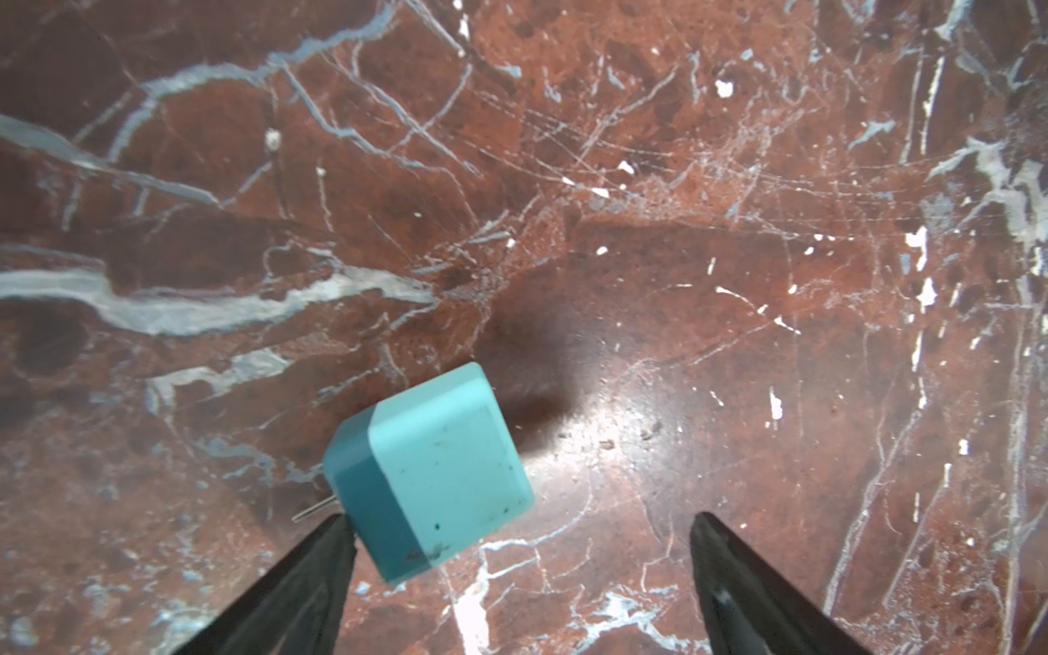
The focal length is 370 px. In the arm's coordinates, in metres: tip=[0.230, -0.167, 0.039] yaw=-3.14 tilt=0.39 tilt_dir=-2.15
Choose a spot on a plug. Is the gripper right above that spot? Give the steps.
Plug: at (432, 471)
Where the gripper would land: (513, 520)
Error right in the picture ≈ -0.021 m
Error up in the picture ≈ 0.016 m
Picture right, in the arm's axes = (cos(yaw), sin(yaw)) = (cos(-3.14), sin(-3.14)) = (-1.000, -0.002)
Picture up, in the arm's axes = (-sin(yaw), cos(yaw)) = (0.002, -1.000)
Move = error right × picture right + error up × picture up = -0.021 × (-1.000, -0.002) + 0.016 × (0.002, -1.000) = (0.021, -0.016) m
Target = tip + move = (0.230, -0.167) + (0.021, -0.016) = (0.251, -0.183) m
Distance to move = √(0.021² + (-0.016)²) = 0.026 m
Lined up (within 0.02 m)? 0.026 ≥ 0.02, so no
